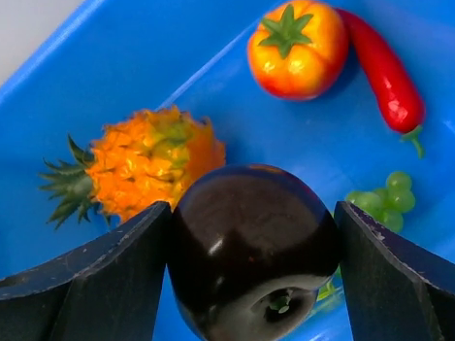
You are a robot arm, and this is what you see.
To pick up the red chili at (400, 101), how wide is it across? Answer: about 27 mm
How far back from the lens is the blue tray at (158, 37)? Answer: about 338 mm
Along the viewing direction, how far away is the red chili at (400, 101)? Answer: about 279 mm
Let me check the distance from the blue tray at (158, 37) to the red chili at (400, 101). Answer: about 214 mm
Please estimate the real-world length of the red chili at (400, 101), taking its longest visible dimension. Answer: about 117 mm
